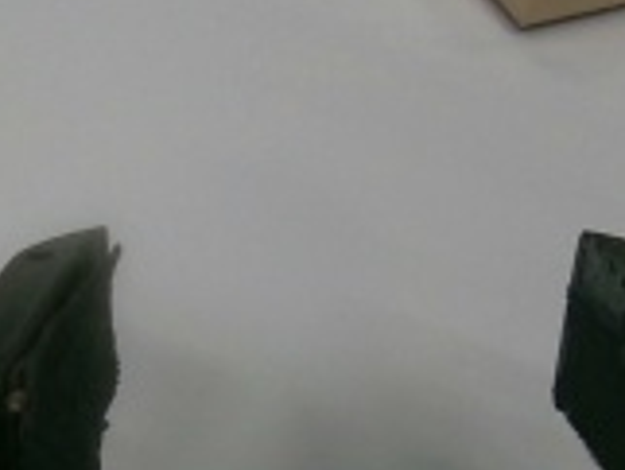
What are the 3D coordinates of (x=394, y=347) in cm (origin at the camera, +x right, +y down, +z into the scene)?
(1.5, 2.2, 16.3)

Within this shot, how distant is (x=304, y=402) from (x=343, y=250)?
3.6 cm

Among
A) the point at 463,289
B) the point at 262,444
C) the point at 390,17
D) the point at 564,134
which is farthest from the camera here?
the point at 390,17

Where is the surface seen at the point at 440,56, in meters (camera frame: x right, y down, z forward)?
(0.032, -0.045, 0.219)

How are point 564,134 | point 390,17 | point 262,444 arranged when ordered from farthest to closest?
point 390,17, point 564,134, point 262,444

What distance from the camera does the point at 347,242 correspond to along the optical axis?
0.585 ft

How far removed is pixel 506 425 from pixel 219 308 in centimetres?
5.8

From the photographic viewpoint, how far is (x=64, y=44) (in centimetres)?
20.9

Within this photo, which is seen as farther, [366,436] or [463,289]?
[463,289]

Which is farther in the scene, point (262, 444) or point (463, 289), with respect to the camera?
point (463, 289)

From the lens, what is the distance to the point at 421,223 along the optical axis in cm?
18.3

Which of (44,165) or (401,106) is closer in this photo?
(44,165)

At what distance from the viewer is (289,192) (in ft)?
0.608

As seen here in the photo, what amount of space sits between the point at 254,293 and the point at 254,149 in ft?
0.129

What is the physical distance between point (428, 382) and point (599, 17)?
127 millimetres

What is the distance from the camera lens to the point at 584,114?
0.210 metres

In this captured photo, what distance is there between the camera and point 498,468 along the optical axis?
0.150m

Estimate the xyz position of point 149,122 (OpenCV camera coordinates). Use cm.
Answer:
(-3.8, -2.6, 19.5)

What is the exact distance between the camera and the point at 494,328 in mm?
168

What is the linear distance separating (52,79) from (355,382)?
4.15 inches

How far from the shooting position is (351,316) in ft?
0.547

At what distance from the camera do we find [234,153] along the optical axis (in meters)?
0.191

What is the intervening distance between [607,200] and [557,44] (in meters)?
0.054
